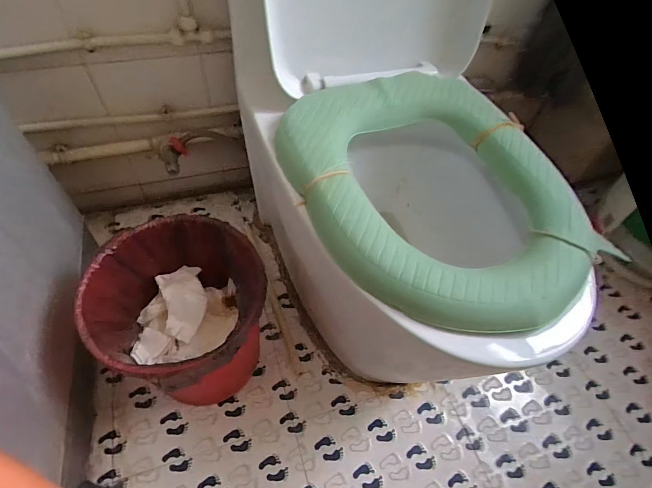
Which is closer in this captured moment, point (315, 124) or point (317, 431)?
point (315, 124)

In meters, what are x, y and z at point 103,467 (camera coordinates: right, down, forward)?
(-0.359, 0.361, 0.599)

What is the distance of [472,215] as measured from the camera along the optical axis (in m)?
0.56

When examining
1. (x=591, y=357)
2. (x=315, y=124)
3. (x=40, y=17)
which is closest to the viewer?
(x=315, y=124)

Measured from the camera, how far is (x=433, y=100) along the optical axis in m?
0.56

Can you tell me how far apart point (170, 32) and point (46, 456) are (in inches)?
25.49

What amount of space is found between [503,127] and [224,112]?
0.54 metres

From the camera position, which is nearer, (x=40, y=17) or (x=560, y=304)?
(x=560, y=304)

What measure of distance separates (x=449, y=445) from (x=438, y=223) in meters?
0.38

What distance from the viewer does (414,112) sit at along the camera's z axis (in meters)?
0.55

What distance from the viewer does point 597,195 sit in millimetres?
952

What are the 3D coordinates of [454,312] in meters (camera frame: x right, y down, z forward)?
(0.129, 0.069, 0.374)

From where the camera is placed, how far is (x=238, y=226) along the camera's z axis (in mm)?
904

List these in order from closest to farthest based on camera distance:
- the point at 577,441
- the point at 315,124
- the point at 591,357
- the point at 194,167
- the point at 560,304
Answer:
the point at 560,304, the point at 315,124, the point at 577,441, the point at 591,357, the point at 194,167

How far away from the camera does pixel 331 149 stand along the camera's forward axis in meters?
0.48

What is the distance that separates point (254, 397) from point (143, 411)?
0.628ft

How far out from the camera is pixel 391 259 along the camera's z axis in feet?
1.26

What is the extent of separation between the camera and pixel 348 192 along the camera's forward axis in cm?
43.6

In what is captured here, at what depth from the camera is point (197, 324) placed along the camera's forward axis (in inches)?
23.69

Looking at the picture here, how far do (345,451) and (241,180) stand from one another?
2.148ft

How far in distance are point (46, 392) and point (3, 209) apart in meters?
0.24

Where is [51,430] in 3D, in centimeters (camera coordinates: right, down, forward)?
(-34.9, 23.8, 47.3)

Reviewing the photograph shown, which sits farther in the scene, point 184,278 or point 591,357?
point 591,357
